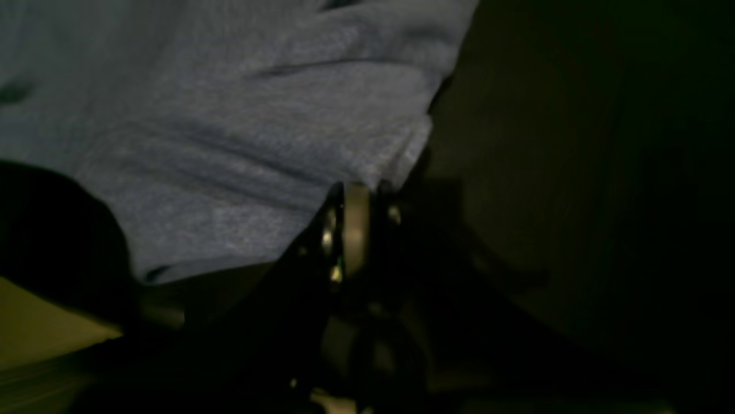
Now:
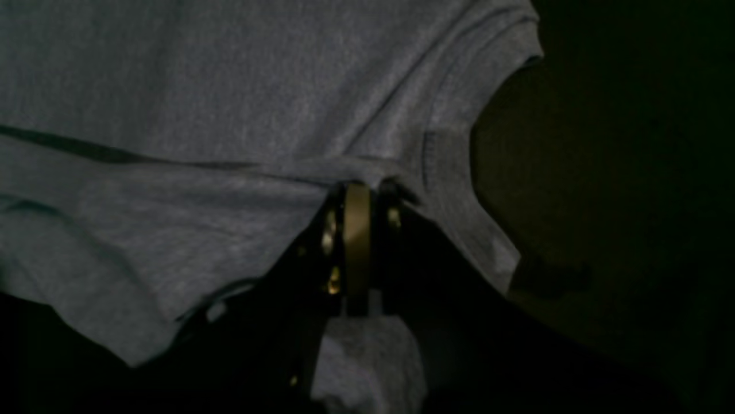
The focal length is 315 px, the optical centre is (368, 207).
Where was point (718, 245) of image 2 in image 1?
[585, 57]
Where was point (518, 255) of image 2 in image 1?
[457, 64]
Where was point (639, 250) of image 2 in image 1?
[534, 61]
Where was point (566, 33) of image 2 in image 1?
out of view
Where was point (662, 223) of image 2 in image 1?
[549, 44]
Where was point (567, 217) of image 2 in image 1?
[488, 42]
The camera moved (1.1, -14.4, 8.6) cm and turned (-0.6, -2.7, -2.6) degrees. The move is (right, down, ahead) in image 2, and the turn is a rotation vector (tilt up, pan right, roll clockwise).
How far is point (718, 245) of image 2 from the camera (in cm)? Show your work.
Same point in image 1: (585, 57)
Lens distortion: too large to triangulate
Estimated depth ≈ 17.1 cm
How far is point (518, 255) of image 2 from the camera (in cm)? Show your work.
Same point in image 1: (457, 64)
Lens distortion: small
With the camera's turn undone = (457, 64) rotated by (0.6, 2.7, 2.6) degrees = (480, 62)
Disparity in y = 62 − 255 = -193 px
Pixels from centre = 62 − 207 = -145 px
Depth = (focal length × move down − pixels from centre × move ahead) ÷ disparity = (315 × (-14.4) − (-145) × 8.6) ÷ (-193) = (-4536 − (-1247)) ÷ (-193) = -3289 ÷ (-193) = 17.0 cm
